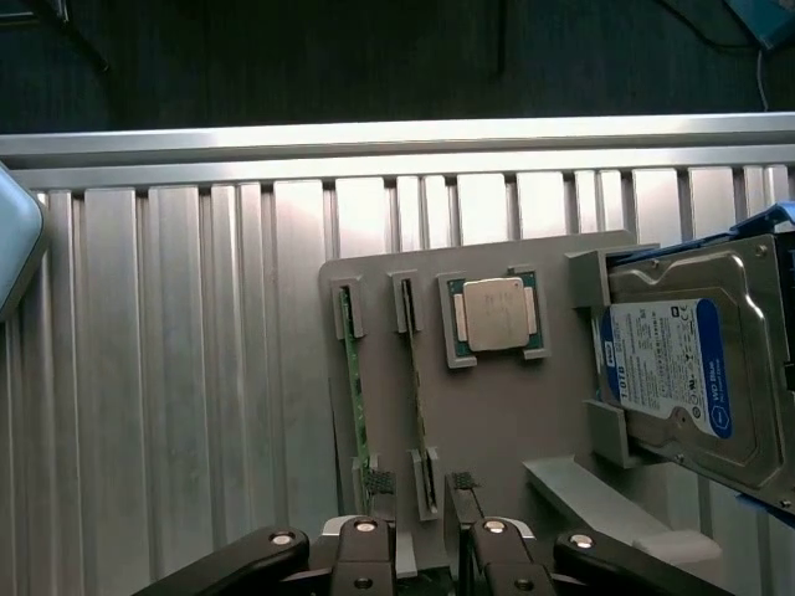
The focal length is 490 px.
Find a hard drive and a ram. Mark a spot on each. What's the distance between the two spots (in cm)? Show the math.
Hard drive: pixel (678, 361), depth ≈ 22.5 cm
Ram: pixel (352, 396), depth ≈ 27.8 cm
Offset across the image ≈ 15.8 cm
Depth offset = 27.8 − 22.5 = 5.3 cm
Straight-line distance = √(offset across the image² + depth offset²) = √(15.8² + 5.3²) = 16.7 cm
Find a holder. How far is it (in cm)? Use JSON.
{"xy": [497, 421], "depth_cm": 30.9}
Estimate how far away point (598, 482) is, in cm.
26.8
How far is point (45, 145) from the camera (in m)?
0.309
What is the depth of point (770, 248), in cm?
17.0
